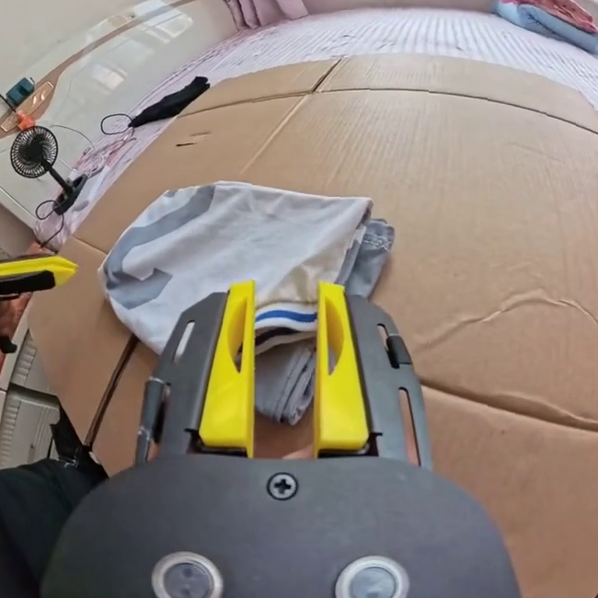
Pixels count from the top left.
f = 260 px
**Question:** i need the depth for the surface at 447,125
Give it in inches. Round it.
**Answer:** That's 12 inches.

**Question:** hey which is further back, the surface at 111,109 or the surface at 168,73
**Answer:** The surface at 168,73 is deeper.

**Question:** From where the camera stands, is the surface at 323,516 or the surface at 401,134 closer?
**Answer:** That would be the surface at 323,516.

**Question:** Find the depth of the surface at 476,478. Give it in inches. Round it.
**Answer:** It's about 6 inches away.

**Question:** Quick one: depth of the surface at 91,231, in inches? Round it.
**Answer:** The surface at 91,231 sits about 21 inches away.

